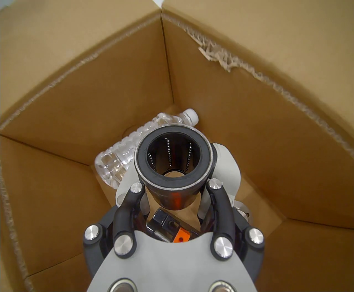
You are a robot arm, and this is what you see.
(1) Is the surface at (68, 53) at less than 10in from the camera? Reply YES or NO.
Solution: YES
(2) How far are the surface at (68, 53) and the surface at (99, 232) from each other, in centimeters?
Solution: Looks like 18.2cm.
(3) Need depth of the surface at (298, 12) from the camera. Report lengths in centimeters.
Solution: It's about 9.6cm away.
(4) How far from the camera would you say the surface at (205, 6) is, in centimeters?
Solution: I'd say 12.7cm.
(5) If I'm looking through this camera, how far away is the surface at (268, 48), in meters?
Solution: 0.102m from the camera.
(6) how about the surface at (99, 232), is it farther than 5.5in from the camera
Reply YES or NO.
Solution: NO
